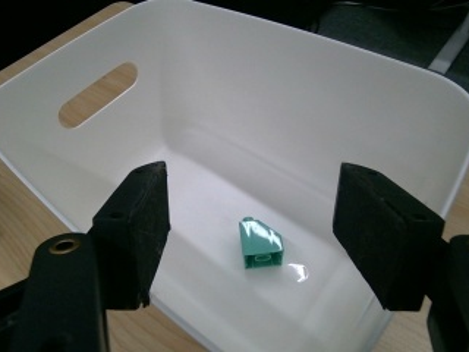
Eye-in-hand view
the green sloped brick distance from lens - 246 mm
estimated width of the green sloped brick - 31 mm
